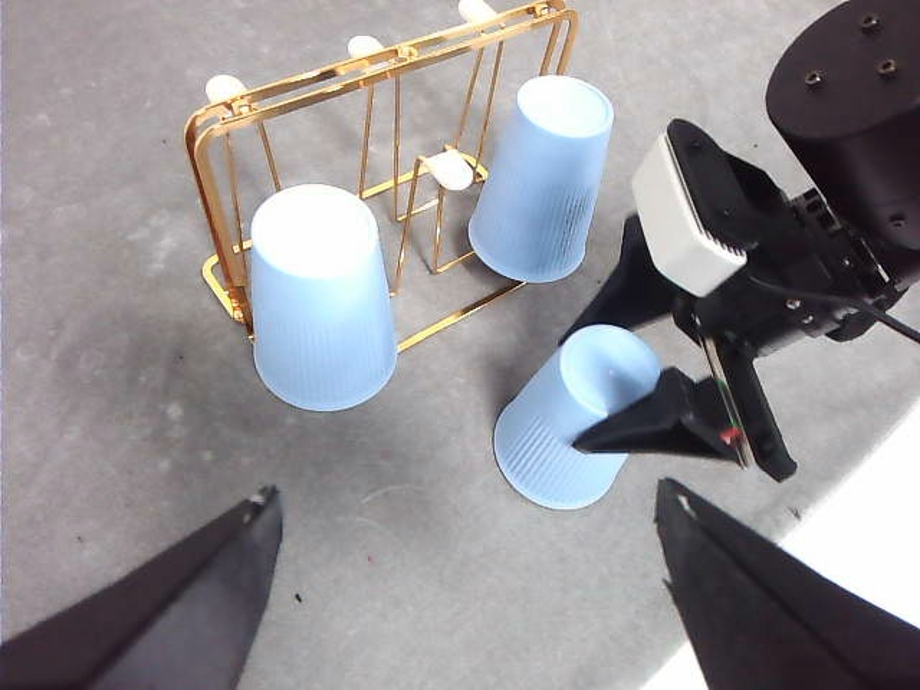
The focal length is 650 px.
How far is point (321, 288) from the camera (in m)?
0.297
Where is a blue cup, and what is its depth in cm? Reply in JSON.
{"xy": [535, 209], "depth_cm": 39.8}
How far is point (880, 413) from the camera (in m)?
0.488
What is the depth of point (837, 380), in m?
0.497
